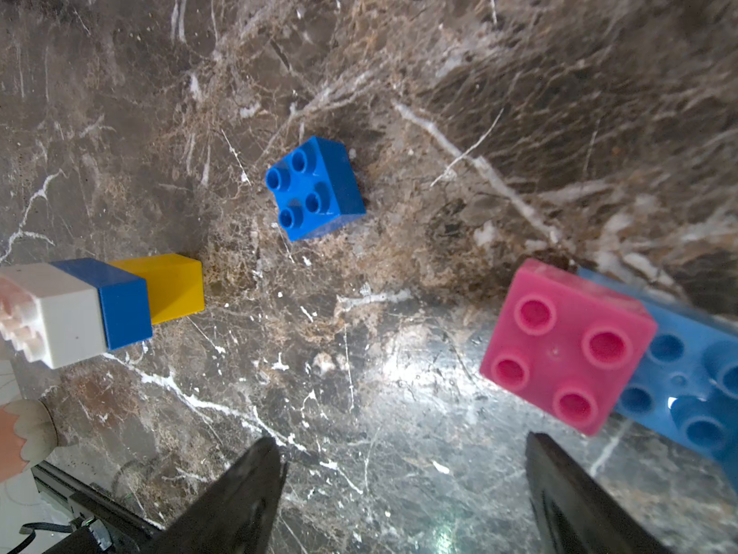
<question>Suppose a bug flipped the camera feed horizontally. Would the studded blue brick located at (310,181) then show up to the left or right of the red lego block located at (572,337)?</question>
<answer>Right</answer>
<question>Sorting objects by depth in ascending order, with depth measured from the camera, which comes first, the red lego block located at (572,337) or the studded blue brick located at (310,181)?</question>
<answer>The red lego block</answer>
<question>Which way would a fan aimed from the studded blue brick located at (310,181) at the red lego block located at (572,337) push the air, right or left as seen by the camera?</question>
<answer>Right</answer>
